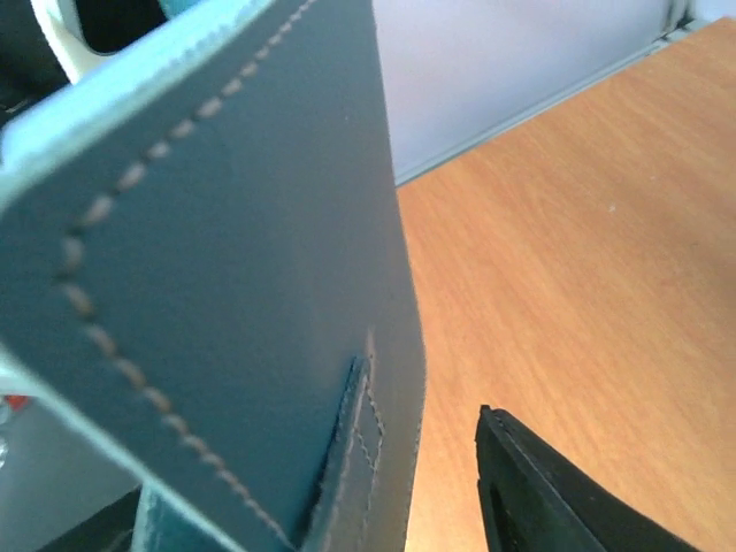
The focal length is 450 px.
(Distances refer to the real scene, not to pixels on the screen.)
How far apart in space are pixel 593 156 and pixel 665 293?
0.21 meters

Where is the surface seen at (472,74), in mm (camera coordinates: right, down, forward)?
(154, -285, 645)

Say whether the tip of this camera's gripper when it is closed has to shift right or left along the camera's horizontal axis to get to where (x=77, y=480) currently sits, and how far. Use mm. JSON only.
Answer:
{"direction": "left", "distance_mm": 371}

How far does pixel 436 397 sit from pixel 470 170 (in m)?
0.33

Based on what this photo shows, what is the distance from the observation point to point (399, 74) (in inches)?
24.12

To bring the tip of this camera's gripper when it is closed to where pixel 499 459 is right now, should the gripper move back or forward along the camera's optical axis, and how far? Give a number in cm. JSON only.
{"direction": "back", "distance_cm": 1.7}

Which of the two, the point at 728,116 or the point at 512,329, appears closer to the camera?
the point at 512,329

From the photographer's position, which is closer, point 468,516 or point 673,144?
point 468,516

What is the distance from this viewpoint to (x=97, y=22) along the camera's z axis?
13.0 centimetres

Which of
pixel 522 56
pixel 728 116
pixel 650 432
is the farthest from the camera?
pixel 522 56

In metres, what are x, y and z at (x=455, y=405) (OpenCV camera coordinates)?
(0.093, 0.135, 0.459)

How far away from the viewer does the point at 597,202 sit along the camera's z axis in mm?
529

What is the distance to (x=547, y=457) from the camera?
0.226 feet

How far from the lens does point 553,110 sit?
637mm

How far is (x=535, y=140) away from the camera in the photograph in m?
0.62

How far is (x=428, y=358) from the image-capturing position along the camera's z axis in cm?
50.0

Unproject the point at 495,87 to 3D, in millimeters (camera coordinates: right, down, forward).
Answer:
(194, -275, 671)

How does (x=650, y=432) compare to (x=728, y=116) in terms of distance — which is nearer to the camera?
(x=650, y=432)

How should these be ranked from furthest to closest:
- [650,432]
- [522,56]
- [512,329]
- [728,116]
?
[522,56], [728,116], [512,329], [650,432]

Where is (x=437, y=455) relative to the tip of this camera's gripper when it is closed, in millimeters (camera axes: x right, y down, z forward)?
(70, 145, 343)

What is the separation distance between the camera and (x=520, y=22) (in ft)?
2.01

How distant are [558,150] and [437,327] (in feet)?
0.96

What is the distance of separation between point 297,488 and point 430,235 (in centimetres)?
54.3

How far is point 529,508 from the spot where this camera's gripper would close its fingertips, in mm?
38

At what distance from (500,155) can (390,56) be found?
0.20 m

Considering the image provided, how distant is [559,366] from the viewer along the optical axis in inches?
17.41

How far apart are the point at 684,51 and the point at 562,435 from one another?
21.87 inches
